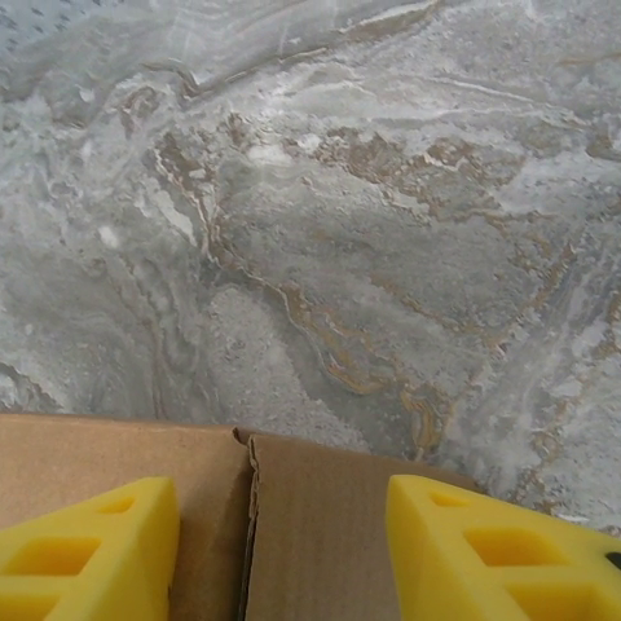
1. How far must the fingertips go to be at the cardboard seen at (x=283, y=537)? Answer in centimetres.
1.2 centimetres.
